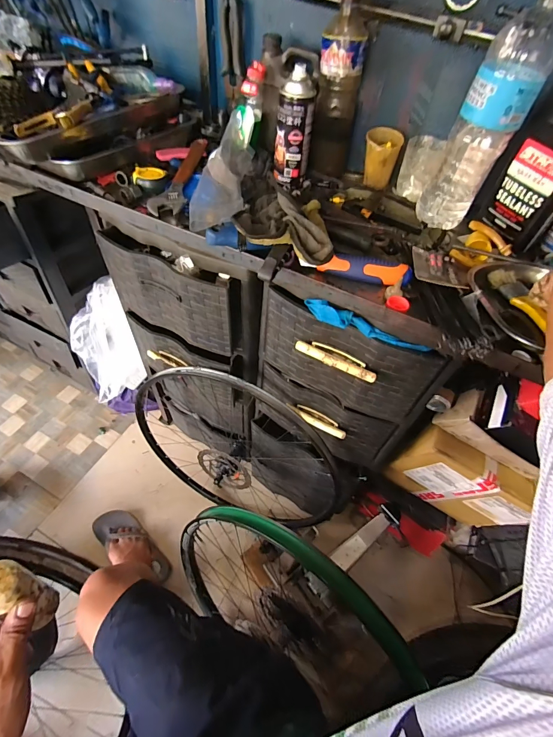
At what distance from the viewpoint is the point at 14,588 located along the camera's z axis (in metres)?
0.31

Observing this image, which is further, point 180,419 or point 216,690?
point 180,419

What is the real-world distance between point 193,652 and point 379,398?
48.0cm

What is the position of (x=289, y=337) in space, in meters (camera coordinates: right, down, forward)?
(0.023, -0.055, 0.617)

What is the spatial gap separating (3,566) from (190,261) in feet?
1.50

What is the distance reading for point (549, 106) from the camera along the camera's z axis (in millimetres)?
520

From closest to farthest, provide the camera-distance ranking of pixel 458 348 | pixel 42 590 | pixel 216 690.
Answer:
pixel 42 590, pixel 458 348, pixel 216 690

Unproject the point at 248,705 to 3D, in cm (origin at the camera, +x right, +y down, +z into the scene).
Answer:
(-3.7, 44.6, 45.5)

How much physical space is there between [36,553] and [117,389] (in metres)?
0.50

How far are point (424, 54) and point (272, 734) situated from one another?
41.01 inches

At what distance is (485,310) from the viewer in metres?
0.47

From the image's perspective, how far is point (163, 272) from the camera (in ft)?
2.08

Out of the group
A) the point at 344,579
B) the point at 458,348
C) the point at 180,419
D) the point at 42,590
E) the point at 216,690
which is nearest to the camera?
the point at 42,590

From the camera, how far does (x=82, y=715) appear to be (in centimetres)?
79.6

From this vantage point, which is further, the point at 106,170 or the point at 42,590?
the point at 106,170

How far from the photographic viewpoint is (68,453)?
47.28 inches

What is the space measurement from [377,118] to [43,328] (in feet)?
3.86

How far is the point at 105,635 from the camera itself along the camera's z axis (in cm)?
51.7

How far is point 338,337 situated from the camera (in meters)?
0.56

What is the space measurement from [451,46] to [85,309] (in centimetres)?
100.2

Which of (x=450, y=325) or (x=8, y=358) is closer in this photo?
(x=450, y=325)

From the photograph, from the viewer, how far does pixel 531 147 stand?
1.724ft

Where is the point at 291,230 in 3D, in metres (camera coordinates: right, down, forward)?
(0.022, -0.197, 0.492)
